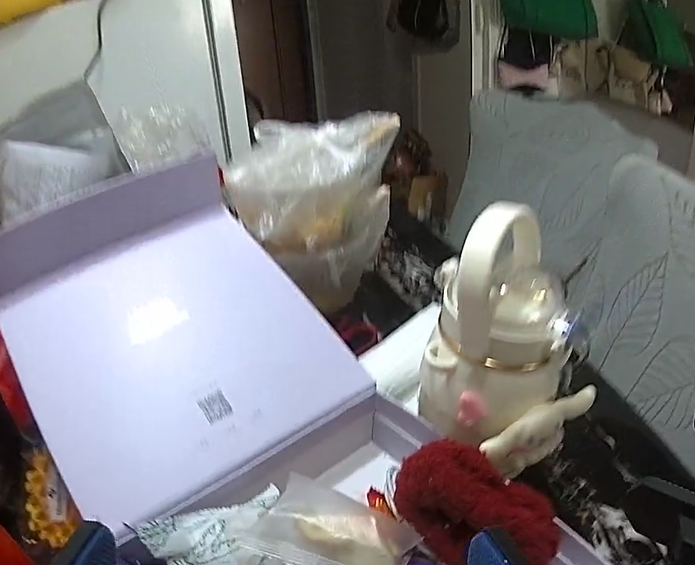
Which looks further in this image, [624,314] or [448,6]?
[448,6]

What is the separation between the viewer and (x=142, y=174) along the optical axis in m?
0.37

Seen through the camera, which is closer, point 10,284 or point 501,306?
point 501,306

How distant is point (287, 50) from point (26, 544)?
3875 mm

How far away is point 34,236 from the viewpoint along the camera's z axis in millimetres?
321

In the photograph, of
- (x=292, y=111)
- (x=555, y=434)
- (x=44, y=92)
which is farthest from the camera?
(x=292, y=111)

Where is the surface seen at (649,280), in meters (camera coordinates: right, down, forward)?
(0.349, -0.022, 0.485)

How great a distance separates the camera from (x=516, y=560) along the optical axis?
87 millimetres

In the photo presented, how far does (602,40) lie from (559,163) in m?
1.73

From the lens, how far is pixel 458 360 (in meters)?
0.29

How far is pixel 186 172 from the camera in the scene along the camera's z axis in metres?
0.40

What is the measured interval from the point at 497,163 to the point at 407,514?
799 millimetres

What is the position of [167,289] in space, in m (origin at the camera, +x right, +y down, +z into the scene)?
(-0.138, 0.002, 0.358)

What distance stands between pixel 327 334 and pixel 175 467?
152mm

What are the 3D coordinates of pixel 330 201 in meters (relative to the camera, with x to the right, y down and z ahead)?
(-0.015, -0.077, 0.458)

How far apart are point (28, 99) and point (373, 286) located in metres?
0.74

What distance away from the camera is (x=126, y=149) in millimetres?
608

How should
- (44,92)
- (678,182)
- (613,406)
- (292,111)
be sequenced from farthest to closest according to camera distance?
(292,111) → (44,92) → (678,182) → (613,406)

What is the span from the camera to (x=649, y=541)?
0.28 metres

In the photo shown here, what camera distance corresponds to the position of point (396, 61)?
2.60 meters

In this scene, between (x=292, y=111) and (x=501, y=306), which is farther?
(x=292, y=111)

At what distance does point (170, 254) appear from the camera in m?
0.38

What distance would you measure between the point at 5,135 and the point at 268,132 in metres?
0.29
